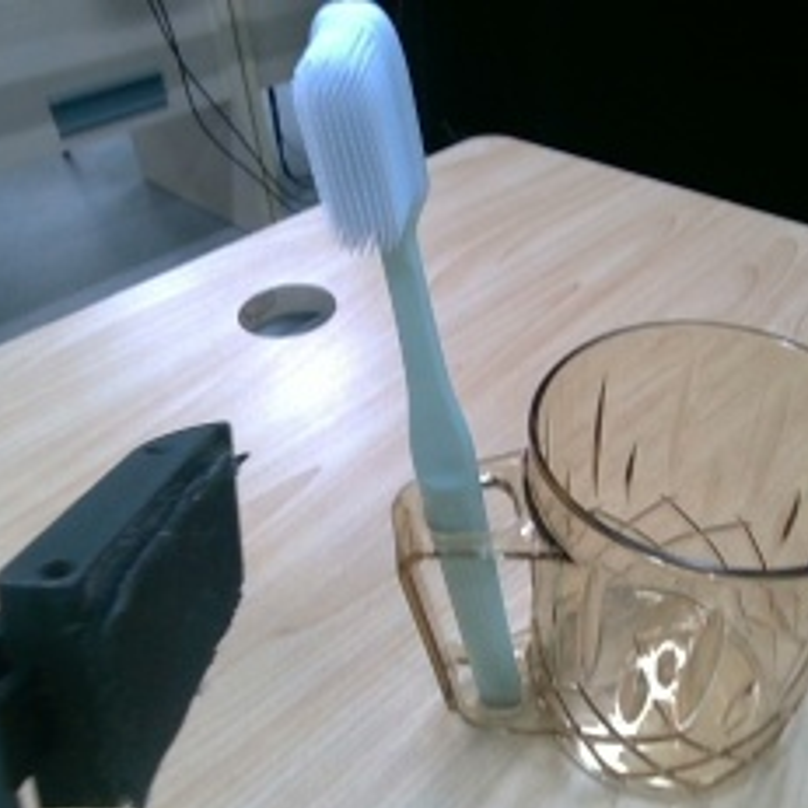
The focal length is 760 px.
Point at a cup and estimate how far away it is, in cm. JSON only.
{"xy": [655, 498], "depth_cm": 22.1}
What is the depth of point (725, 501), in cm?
21.4
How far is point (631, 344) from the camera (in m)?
0.186
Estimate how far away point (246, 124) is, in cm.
153.3
